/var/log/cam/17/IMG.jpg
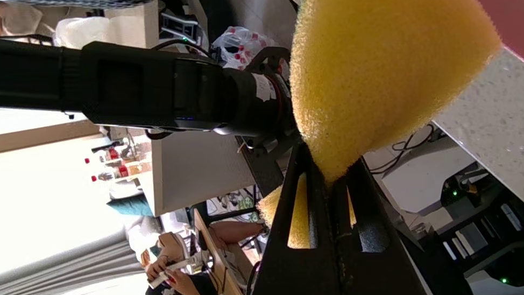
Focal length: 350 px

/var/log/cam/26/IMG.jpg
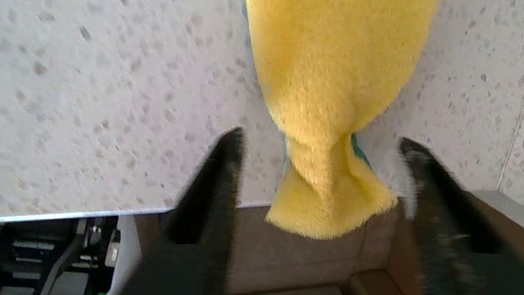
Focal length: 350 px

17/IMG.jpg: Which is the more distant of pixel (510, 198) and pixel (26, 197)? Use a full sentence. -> Of pixel (510, 198) and pixel (26, 197), the camera is farther from pixel (26, 197).
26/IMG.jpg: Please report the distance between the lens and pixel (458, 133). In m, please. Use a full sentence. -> Pixel (458, 133) has a depth from the camera of 0.149 meters.
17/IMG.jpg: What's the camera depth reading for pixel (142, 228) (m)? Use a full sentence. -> The range from the camera to pixel (142, 228) is 3.456 meters.
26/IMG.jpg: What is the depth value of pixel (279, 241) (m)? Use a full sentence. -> Seen from the camera, pixel (279, 241) lies at a depth of 1.162 meters.
